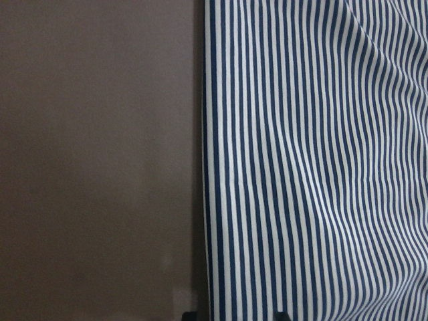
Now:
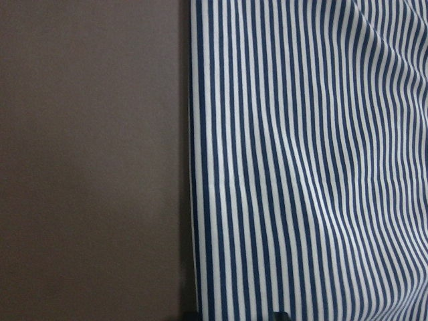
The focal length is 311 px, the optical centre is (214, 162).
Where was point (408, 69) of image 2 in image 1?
[403, 77]
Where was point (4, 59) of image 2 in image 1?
[36, 67]
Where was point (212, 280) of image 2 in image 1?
[222, 271]
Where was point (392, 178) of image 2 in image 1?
[386, 179]
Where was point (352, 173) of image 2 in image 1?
[350, 173]
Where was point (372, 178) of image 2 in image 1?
[367, 179]
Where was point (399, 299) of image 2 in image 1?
[391, 290]
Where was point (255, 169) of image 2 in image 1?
[260, 169]
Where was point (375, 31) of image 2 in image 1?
[373, 42]
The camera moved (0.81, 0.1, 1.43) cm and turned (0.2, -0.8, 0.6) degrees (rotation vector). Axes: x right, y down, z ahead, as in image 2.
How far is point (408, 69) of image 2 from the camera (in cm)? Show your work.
Same point in image 1: (403, 77)
Lens distortion: small
With the camera's turn undone = (403, 77) rotated by (-0.2, 0.8, -0.6) degrees = (408, 75)
Shift in y = 75 - 69 = 6 px, too small to triangulate
Depth ≈ 25.9 cm
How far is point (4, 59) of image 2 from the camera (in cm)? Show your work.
Same point in image 1: (36, 67)
Lens distortion: small
With the camera's turn undone = (36, 67) rotated by (-0.2, 0.8, -0.6) degrees = (41, 71)
Shift in x = 41 - 4 = 37 px
Pixels from centre = 41 - 214 = -173 px
Depth = (focal length * move right - pixels from centre * move ahead) / shift = (311 * 0.81 - (-173) * 1.43) / 37 = (251.91 - (-247.39)) / 37 = 499.3 / 37 = 13.5 cm
